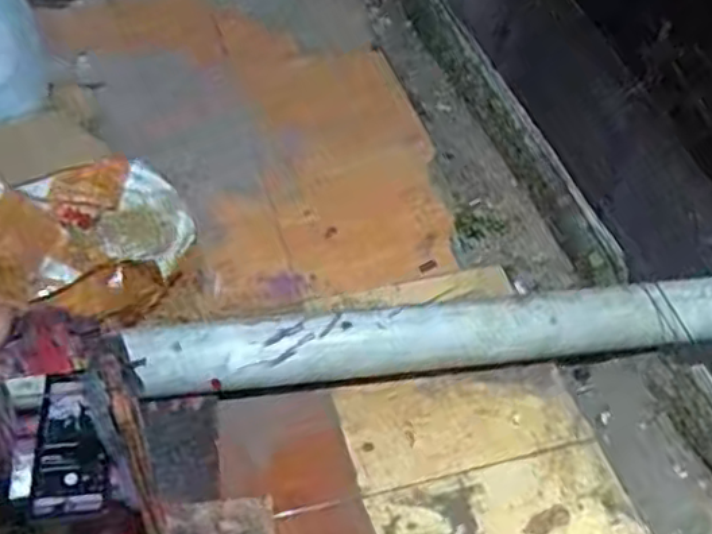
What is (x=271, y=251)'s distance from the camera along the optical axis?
1.589 metres

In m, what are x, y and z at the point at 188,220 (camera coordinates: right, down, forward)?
(-0.308, -0.086, 1.502)

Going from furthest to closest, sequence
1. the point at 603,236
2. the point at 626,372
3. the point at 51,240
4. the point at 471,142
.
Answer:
the point at 471,142 → the point at 603,236 → the point at 626,372 → the point at 51,240

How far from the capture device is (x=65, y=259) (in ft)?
4.191

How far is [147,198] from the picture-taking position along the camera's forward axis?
150.4cm

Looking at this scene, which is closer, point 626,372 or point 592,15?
point 626,372

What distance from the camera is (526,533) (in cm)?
122.6

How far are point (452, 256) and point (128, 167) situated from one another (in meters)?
0.650

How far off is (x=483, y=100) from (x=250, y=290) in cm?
75.0

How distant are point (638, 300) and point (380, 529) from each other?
59.0 cm

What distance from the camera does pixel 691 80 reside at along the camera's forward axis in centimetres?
172.3

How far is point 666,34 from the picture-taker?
5.640 feet

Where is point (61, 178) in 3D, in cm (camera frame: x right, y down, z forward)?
(-51.2, -15.5, 142.2)

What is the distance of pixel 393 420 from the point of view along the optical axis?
134.2 centimetres

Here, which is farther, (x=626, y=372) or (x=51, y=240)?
(x=626, y=372)

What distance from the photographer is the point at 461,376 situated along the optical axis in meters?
1.400

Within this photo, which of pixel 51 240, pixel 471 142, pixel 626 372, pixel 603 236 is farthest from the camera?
pixel 471 142

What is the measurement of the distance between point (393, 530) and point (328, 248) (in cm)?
59.3

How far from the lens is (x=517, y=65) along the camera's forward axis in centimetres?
187.4

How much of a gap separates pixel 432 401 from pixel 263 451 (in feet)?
0.945

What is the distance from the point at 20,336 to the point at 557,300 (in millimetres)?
934

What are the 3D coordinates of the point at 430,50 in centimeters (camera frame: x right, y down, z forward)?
(19.1, -55.2, 204.7)

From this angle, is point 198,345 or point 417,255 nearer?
point 198,345
